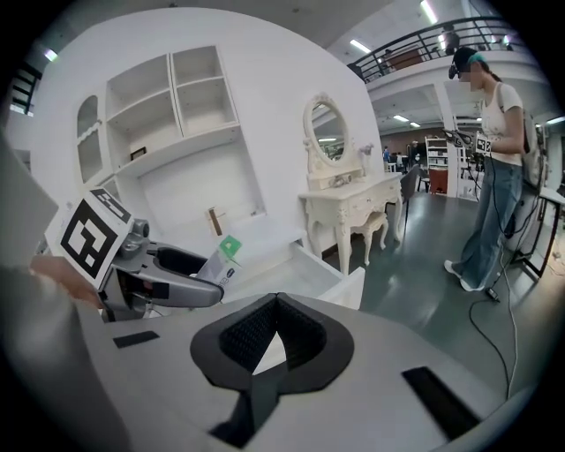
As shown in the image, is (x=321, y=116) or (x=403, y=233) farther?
(x=403, y=233)

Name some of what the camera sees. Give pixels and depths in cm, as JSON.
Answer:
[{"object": "packet", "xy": [227, 255], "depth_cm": 16.7}]

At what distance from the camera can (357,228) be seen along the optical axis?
1.058 metres

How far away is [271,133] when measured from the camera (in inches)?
33.76

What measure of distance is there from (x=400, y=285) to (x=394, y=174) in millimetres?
996

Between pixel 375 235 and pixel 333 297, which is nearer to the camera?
pixel 333 297

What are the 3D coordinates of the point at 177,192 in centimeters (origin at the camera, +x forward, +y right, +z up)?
(70.1, -65.1, 21.5)

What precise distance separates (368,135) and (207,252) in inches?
77.44

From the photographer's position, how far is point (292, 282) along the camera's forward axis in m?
0.419

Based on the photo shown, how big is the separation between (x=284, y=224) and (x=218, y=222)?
261 mm

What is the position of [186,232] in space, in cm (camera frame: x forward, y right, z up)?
(77.8, -62.3, -4.1)

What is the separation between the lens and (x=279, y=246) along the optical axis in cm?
41.3

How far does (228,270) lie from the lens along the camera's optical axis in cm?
15.4

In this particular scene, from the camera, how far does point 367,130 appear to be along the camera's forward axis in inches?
48.84

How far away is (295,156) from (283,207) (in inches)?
16.22

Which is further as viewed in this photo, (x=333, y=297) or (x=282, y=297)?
(x=333, y=297)

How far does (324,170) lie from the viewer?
1077 mm

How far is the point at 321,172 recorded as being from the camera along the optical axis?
3.458 ft
